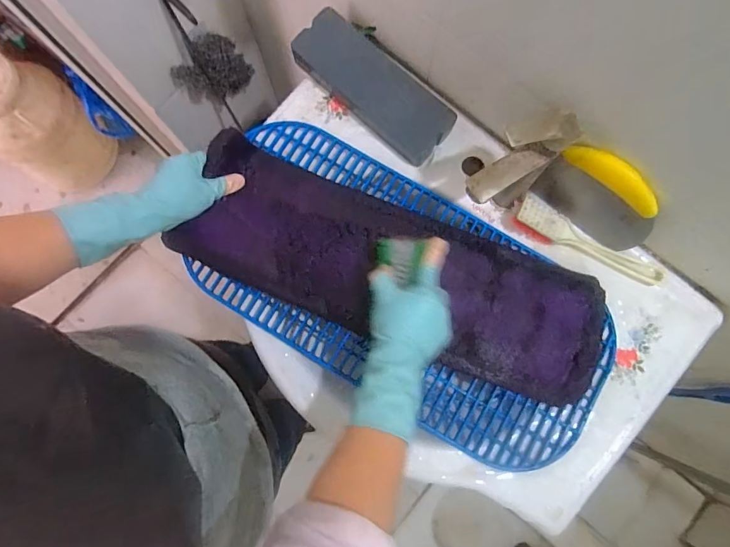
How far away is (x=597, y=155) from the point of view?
46.1 cm

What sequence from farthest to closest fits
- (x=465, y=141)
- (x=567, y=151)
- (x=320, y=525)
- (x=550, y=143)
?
(x=465, y=141) → (x=567, y=151) → (x=550, y=143) → (x=320, y=525)

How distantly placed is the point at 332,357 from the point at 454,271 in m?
0.184

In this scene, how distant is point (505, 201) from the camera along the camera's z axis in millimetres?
551

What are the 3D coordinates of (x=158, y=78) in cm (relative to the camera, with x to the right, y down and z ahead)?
(-36.3, -34.3, 75.6)

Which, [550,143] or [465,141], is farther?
[465,141]

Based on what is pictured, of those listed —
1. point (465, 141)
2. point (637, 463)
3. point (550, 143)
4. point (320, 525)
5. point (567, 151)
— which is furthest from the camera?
point (637, 463)

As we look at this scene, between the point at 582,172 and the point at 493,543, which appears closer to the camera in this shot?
the point at 582,172

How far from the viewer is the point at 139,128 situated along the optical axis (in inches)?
38.49

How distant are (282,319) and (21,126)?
1.020m

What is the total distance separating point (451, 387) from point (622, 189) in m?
0.298

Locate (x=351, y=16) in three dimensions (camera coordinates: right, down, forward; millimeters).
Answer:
(-18, -351, 583)

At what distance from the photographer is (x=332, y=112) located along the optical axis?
594 mm

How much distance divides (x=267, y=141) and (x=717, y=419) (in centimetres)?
104.4

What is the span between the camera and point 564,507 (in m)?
0.497

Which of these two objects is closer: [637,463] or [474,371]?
[474,371]

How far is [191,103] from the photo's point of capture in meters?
0.861

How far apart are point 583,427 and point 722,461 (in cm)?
64.1

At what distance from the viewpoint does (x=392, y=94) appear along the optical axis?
585 mm

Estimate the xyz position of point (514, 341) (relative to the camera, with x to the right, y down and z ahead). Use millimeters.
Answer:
(181, 82, 513)

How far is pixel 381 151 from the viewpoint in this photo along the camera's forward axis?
0.585 m

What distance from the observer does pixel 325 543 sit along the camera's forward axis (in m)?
0.302

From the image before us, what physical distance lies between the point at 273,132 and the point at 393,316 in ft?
1.018
